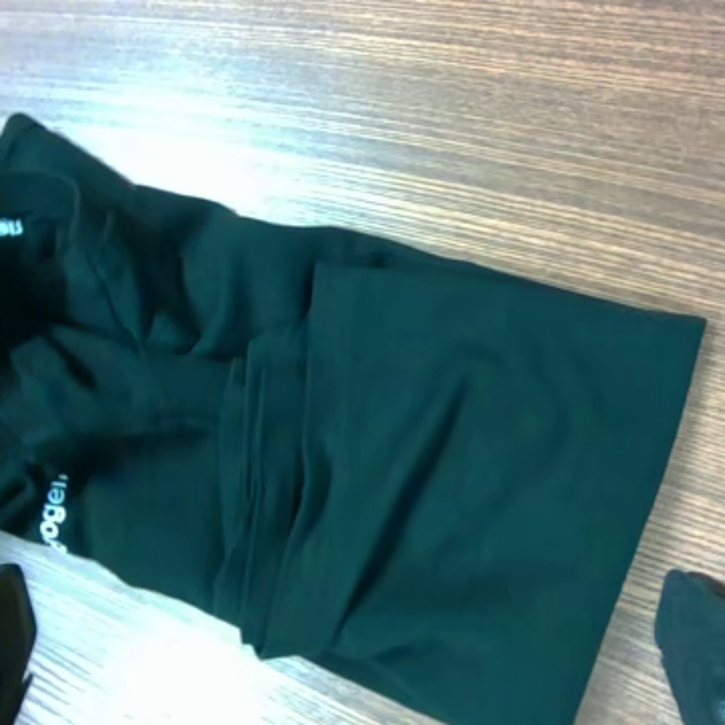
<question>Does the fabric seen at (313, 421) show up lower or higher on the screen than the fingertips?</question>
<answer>higher</answer>
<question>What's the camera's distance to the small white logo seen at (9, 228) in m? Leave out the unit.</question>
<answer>0.317</answer>
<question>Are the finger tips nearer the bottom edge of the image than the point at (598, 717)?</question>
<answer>no</answer>
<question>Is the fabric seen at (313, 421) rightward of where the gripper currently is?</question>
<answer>no</answer>
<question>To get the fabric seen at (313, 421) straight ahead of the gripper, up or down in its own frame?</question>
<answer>down</answer>
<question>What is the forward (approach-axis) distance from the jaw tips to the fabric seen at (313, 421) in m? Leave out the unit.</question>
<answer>0.181</answer>
